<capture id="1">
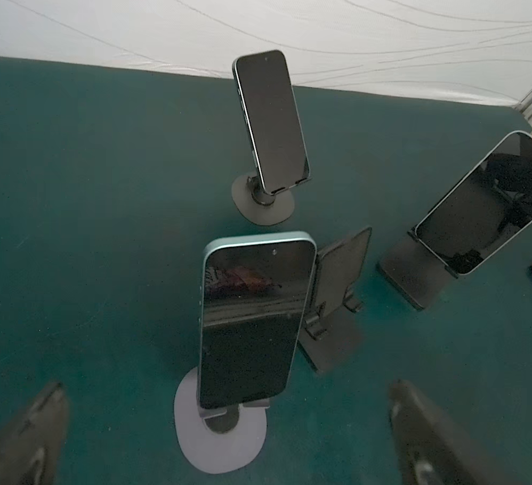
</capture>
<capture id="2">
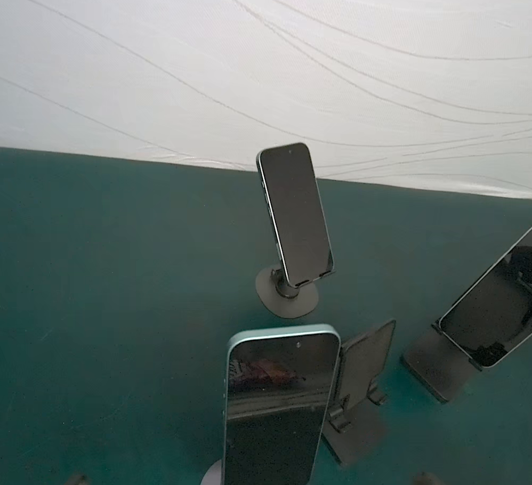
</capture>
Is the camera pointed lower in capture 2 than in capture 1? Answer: No.
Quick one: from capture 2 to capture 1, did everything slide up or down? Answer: Up.
